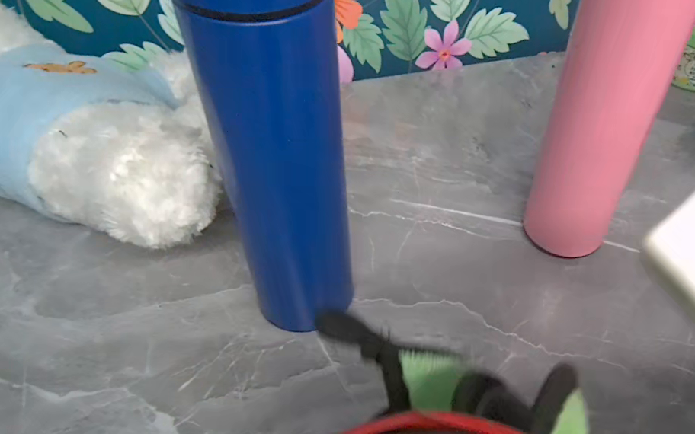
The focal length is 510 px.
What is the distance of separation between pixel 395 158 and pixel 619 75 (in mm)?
216

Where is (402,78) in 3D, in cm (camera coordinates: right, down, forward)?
(6.2, -13.2, 56.0)

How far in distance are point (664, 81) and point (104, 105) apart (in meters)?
0.34

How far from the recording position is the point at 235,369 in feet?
1.06

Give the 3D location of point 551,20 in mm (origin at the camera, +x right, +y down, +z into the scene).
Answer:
(236, -209, 592)

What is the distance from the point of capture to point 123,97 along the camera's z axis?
0.39 meters

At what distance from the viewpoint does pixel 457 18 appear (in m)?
0.57

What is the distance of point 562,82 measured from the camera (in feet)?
1.03

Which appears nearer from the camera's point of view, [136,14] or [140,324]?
[140,324]

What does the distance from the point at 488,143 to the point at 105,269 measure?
1.064 feet

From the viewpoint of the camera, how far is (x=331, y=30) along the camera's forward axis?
0.24m

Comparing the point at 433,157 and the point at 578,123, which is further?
the point at 433,157

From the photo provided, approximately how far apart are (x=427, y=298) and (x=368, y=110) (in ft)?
0.75

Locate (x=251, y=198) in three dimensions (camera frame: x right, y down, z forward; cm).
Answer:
(-4.5, -0.7, 27.4)

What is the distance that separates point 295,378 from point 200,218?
103 mm

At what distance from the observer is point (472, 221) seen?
40.6cm

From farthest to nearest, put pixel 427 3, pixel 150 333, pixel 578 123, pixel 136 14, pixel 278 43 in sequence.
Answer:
pixel 427 3, pixel 136 14, pixel 150 333, pixel 578 123, pixel 278 43

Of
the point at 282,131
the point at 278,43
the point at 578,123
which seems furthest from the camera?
the point at 578,123

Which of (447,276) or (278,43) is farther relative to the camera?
(447,276)

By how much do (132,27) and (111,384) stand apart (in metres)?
0.32

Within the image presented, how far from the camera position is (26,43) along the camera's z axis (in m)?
0.42

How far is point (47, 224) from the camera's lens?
424 mm

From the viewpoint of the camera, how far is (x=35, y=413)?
1.028 ft
